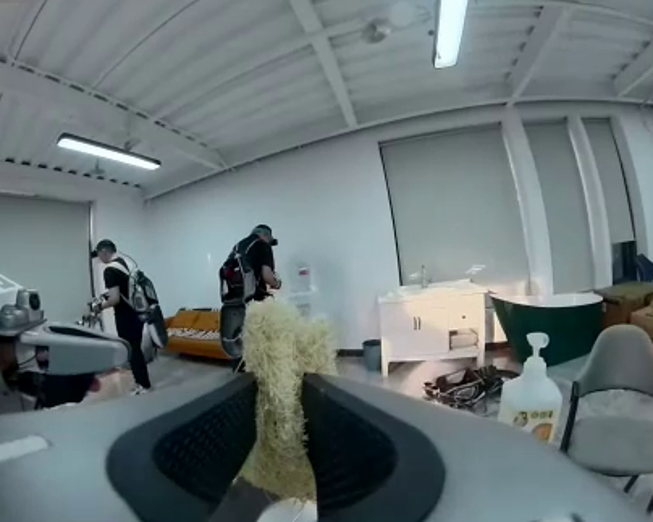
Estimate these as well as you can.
Of point column 403, row 201 and point column 464, row 314, the one with the larger depth is point column 403, row 201.
Point column 149, row 47 has a depth from the camera of 3.5 feet.
The camera's distance to point column 456, row 122 is greater than its distance to point column 97, row 70 by 4.8 feet.
The distance from the camera to point column 290, row 110 is 7.7 feet.
Measured in 3D, the distance from point column 403, row 201 to point column 456, row 122 is 3.7 feet.
From the look of it, point column 63, row 212 is 7.5 feet from the camera.
